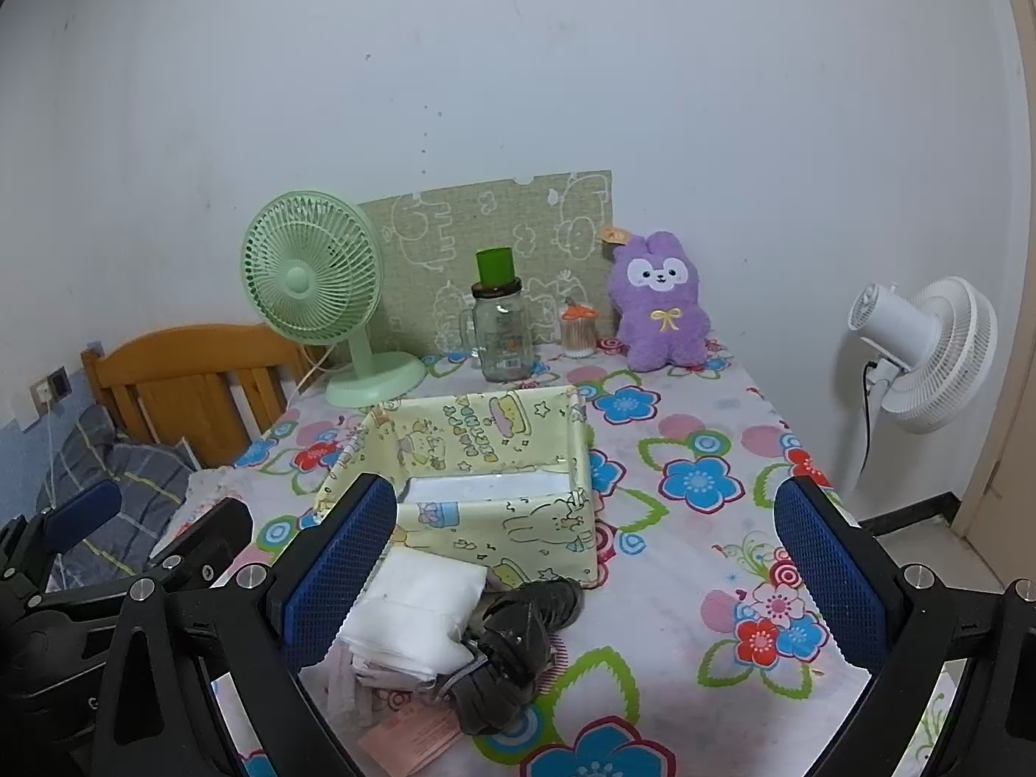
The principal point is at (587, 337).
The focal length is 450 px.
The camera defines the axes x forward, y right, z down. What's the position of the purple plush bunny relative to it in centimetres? 62.5, 11.0, -3.0
